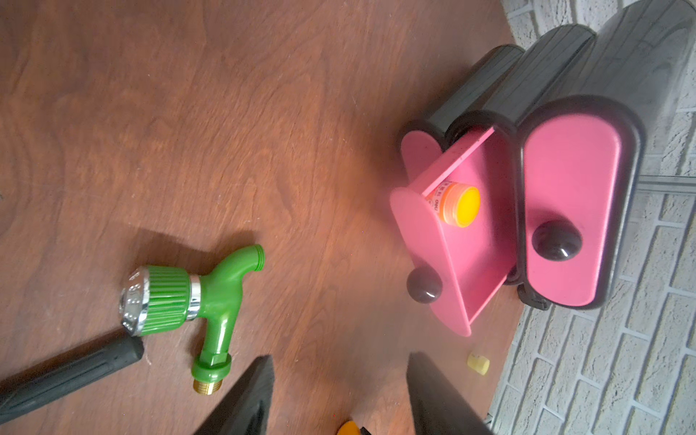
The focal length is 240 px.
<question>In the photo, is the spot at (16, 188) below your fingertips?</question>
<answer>No.</answer>
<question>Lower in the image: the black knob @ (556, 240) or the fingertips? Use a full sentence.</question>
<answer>The fingertips are lower in the image.</answer>
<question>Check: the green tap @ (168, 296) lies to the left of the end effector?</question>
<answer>yes</answer>
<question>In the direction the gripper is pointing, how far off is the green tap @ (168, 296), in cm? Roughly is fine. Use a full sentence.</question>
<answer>In the gripper's forward direction, the gap from the tips to the green tap @ (168, 296) measures 5 centimeters.</answer>
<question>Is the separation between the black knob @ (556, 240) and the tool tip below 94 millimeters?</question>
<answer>no</answer>
